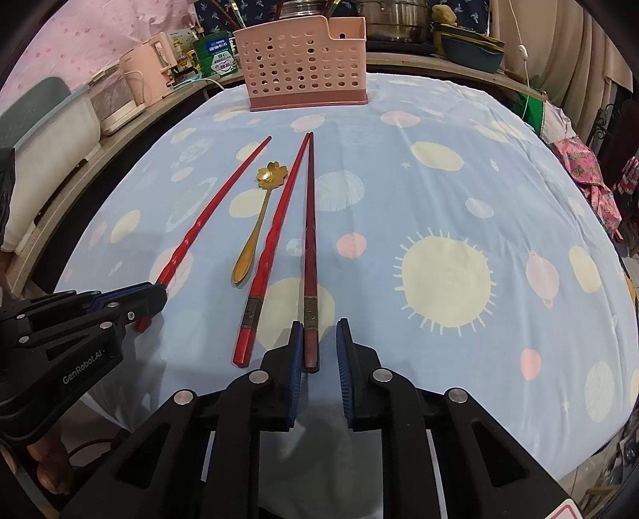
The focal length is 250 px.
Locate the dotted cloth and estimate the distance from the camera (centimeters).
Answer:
(439, 180), 18.1 centimeters

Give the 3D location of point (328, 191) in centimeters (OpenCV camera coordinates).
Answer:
(0.6, -6.0, 18.6)

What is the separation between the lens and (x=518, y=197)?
0.164 m

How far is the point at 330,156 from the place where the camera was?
0.214 m

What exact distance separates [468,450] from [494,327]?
96 millimetres

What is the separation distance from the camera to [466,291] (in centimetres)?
12.7

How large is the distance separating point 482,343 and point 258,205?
18.2 cm

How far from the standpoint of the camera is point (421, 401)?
6.6 centimetres

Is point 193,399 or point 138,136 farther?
point 138,136

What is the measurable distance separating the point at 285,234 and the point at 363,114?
0.211m

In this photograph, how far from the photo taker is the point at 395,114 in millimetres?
259

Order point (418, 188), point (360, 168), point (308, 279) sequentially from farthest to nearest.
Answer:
point (360, 168), point (418, 188), point (308, 279)

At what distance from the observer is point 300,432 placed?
0.097 m

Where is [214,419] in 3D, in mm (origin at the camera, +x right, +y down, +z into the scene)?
(-33, 47, 61)

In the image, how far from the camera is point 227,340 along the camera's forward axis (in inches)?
5.03

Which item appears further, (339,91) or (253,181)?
(339,91)

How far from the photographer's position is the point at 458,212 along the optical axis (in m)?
0.159

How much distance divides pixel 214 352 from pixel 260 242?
78mm
